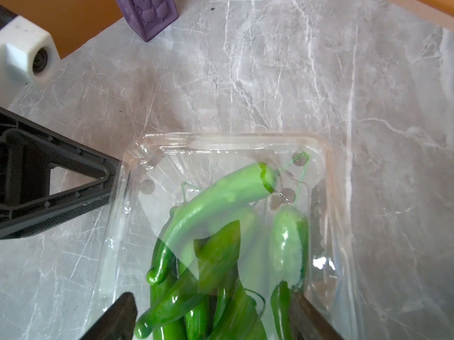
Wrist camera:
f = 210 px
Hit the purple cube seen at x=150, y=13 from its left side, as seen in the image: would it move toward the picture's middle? yes
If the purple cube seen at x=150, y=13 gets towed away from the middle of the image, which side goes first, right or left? left
